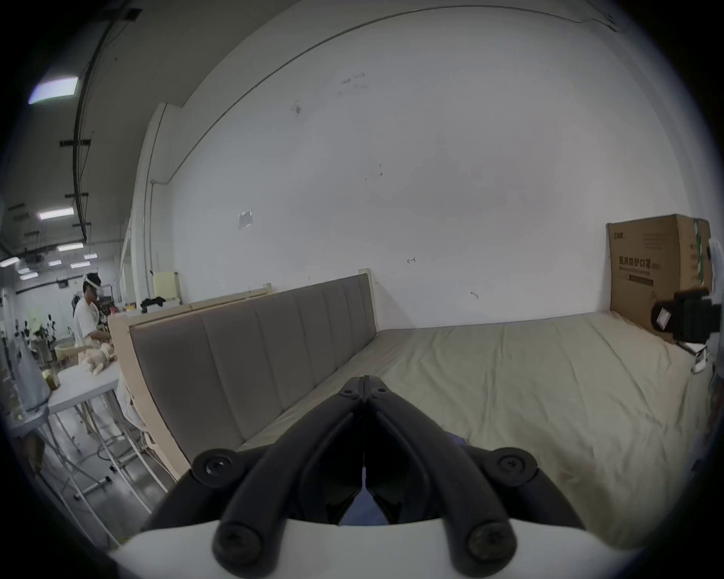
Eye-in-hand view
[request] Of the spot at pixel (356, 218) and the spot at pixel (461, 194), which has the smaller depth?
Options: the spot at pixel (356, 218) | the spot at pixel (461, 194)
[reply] the spot at pixel (461, 194)
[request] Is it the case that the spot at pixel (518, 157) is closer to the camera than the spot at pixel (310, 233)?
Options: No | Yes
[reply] Yes
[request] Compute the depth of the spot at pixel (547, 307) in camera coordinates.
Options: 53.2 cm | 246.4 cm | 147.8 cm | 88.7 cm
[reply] 88.7 cm
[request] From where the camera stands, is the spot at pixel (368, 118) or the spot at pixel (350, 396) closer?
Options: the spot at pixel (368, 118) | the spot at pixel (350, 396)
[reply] the spot at pixel (350, 396)
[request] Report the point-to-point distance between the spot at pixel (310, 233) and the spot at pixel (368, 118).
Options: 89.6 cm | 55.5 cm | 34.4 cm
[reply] 89.6 cm
